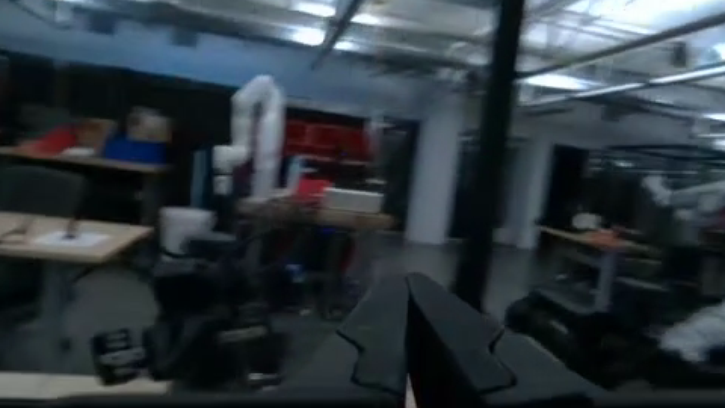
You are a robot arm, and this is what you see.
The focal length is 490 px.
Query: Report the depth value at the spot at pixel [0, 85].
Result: Looks like 3.728 meters.
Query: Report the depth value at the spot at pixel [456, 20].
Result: Looks like 4.158 meters.
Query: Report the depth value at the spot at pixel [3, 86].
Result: Looks like 3.735 meters.
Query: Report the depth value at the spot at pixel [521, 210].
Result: Looks like 4.732 meters.
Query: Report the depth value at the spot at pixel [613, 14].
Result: Looks like 3.817 meters.
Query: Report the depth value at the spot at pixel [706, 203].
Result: Looks like 3.713 meters.
